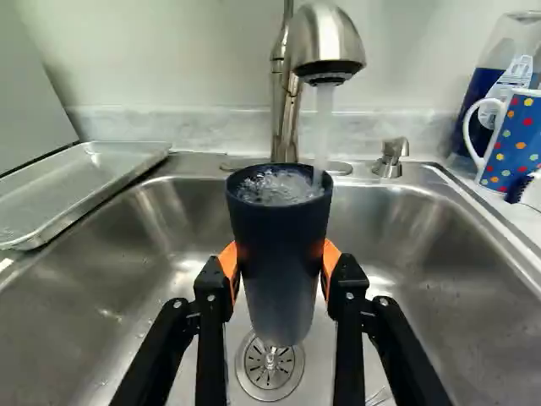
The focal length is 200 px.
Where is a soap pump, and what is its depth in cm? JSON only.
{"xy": [390, 159], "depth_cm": 35.6}
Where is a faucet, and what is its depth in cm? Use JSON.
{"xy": [325, 46], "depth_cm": 12.7}
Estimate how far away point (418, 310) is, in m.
0.343
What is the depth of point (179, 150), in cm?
47.7
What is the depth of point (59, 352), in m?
0.242
